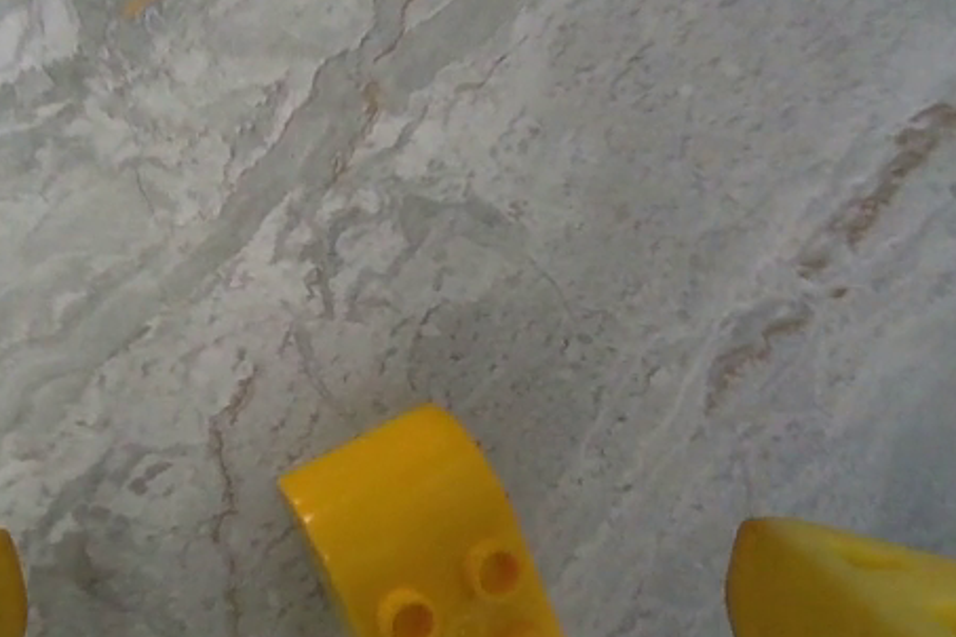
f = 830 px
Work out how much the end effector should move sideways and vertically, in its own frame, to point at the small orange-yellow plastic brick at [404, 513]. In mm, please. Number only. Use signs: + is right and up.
(5, -24)

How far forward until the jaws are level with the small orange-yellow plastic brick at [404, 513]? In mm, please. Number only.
34

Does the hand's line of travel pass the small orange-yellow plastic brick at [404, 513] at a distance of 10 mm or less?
no

